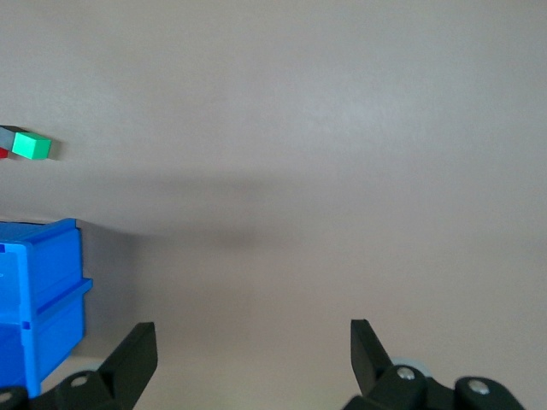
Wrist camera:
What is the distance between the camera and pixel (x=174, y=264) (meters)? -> 0.606 meters, roughly.
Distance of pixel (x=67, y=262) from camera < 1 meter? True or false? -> True.
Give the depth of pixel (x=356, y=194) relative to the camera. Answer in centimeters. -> It's 55.8 centimeters away.
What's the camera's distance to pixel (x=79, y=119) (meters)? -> About 0.566 meters.
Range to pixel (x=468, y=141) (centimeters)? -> Depth: 52.8 centimeters.
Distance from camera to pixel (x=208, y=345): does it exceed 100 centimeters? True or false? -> False.
